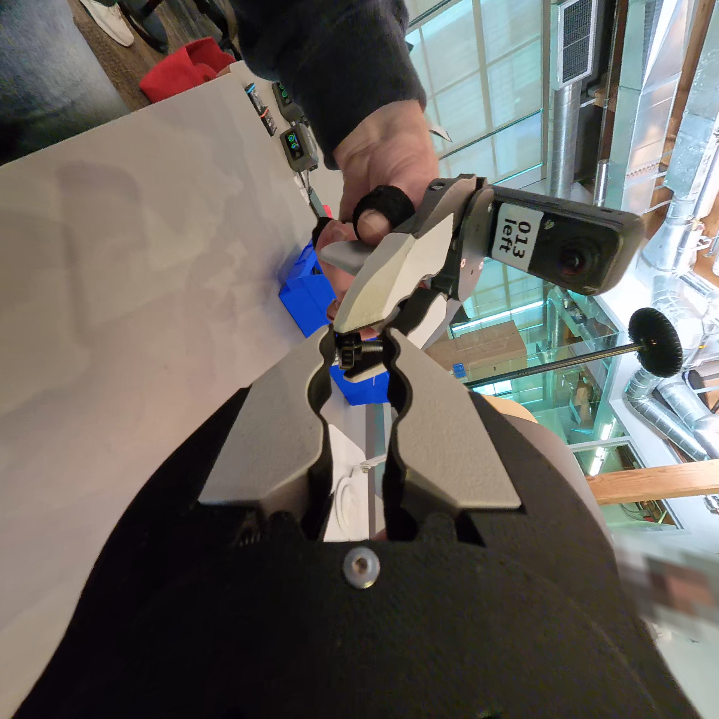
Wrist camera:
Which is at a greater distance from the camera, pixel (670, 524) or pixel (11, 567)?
Pixel (670, 524).
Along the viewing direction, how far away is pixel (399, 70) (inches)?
Approximately 7.7 inches.
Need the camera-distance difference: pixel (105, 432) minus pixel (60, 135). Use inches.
Approximately -3.3 inches.
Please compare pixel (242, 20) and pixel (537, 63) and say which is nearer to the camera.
Pixel (242, 20).
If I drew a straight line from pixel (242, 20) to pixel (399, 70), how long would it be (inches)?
Approximately 4.3 inches.
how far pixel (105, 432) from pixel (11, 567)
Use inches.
Approximately 3.0 inches.
